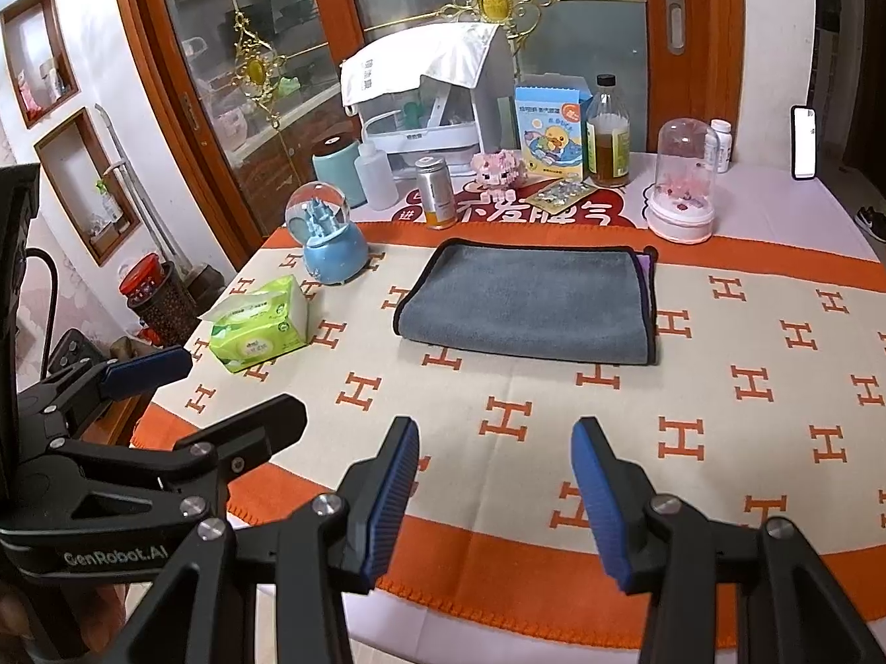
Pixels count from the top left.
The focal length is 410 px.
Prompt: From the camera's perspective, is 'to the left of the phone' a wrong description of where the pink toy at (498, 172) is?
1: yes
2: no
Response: 2: no

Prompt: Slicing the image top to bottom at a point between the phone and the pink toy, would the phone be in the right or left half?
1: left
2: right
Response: 2: right

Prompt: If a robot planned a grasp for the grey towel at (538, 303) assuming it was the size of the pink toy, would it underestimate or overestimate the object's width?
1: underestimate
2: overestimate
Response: 1: underestimate

